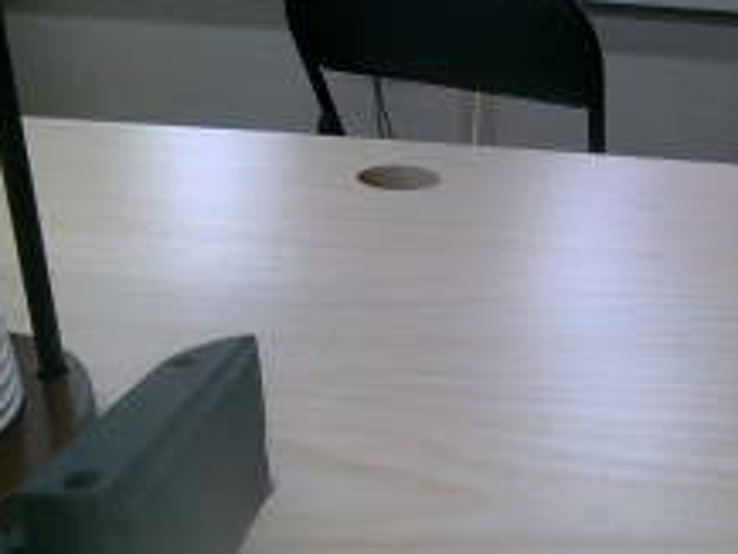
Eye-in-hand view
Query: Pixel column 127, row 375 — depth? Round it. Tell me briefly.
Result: Along the camera's viewing axis, pixel column 127, row 375 is 25 cm out.
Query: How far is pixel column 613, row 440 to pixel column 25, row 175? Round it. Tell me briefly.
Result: Measured in 3D, the distance from pixel column 613, row 440 to pixel column 25, row 175 is 18 cm.
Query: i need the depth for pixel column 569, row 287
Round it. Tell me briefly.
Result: The z-distance from the camera to pixel column 569, row 287 is 31 cm.
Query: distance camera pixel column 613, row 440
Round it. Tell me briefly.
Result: Pixel column 613, row 440 lies at roughly 21 cm from the camera.
